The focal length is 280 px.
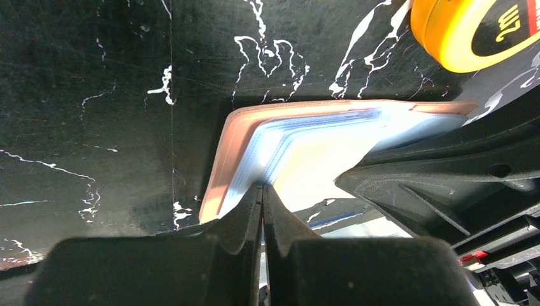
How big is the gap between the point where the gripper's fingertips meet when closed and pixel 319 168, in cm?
3.4

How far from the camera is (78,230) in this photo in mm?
146

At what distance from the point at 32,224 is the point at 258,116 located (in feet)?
0.387

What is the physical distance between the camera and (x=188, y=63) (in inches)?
3.26

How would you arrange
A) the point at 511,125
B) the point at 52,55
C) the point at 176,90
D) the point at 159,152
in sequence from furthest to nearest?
the point at 511,125 > the point at 159,152 > the point at 176,90 > the point at 52,55

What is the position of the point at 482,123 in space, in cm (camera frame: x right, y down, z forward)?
(12.5, -1.8, 15.7)

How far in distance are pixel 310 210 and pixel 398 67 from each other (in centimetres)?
18.5

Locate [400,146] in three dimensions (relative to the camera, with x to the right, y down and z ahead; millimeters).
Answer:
(83, -5, 168)

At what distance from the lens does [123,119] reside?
0.303ft

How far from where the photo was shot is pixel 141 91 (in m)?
0.085

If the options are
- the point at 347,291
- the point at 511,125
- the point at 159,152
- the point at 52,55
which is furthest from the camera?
the point at 511,125

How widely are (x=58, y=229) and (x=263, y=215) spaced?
111 mm

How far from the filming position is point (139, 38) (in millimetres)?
71

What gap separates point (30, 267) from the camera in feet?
0.576

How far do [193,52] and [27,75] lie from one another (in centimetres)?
4.3

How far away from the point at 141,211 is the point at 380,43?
143mm

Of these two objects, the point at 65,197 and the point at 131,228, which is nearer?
the point at 65,197

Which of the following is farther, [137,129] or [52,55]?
[137,129]

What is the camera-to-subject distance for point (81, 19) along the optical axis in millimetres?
63

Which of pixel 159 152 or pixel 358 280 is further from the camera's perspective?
pixel 159 152

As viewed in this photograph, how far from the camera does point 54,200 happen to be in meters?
0.117

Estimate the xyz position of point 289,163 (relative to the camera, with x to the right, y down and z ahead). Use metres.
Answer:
(0.012, 0.004, 0.136)

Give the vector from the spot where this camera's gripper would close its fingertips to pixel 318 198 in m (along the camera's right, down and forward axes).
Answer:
(0.040, 0.013, 0.048)

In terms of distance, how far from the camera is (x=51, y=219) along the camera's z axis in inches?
5.07

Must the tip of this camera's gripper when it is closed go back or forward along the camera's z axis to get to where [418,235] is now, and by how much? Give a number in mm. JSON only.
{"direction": "forward", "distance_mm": 25}

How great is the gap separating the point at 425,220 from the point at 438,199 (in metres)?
0.021

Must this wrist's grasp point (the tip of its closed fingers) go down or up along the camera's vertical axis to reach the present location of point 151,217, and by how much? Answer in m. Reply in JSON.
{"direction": "down", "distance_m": 0.018}
